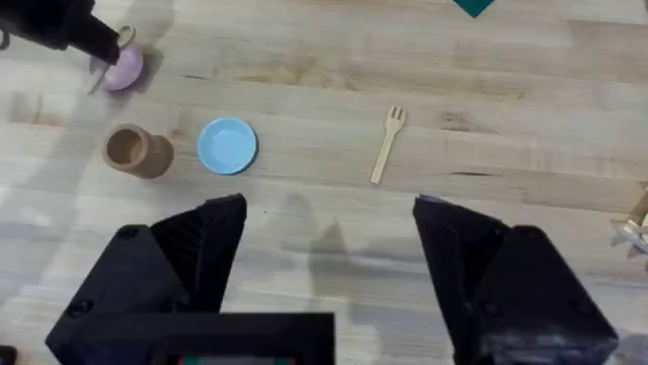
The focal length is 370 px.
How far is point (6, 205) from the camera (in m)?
0.50
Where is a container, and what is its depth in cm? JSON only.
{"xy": [136, 150], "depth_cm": 48.0}
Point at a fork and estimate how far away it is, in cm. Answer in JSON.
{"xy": [386, 144], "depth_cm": 49.3}
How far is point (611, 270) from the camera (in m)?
0.46
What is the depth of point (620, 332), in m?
0.45
